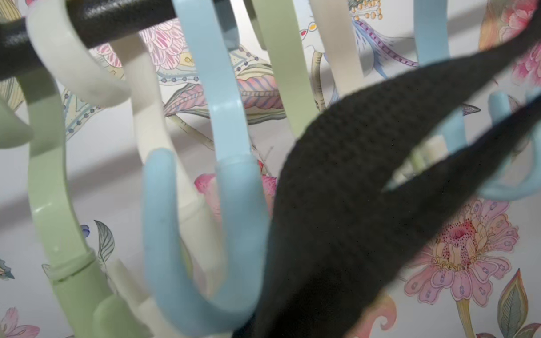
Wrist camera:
what is distance of the spot at pixel (x=382, y=317) to the camera
Answer in m. Use a full sentence.
Answer:
From the lens, the spot at pixel (x=382, y=317) is about 0.358 m away.
Which one is deeper in the image, the spot at pixel (x=93, y=38) or the spot at pixel (x=167, y=108)? Use a full sentence.
Answer:
Of the spot at pixel (x=167, y=108) and the spot at pixel (x=93, y=38), the one farther from the camera is the spot at pixel (x=167, y=108).
The spot at pixel (x=389, y=52) vs the spot at pixel (x=127, y=22): is the first one farther from the camera? Answer yes or no.
Answer:
Yes
Depth estimate for the spot at pixel (x=17, y=229), please. Answer in m. Use a full sentence.
Answer:
Looking through the camera, the spot at pixel (x=17, y=229) is about 0.281 m away.
I want to know how far the spot at pixel (x=60, y=156) is from the camera. Answer in m. Use a full sentence.
Answer:
The spot at pixel (x=60, y=156) sits 0.107 m from the camera.
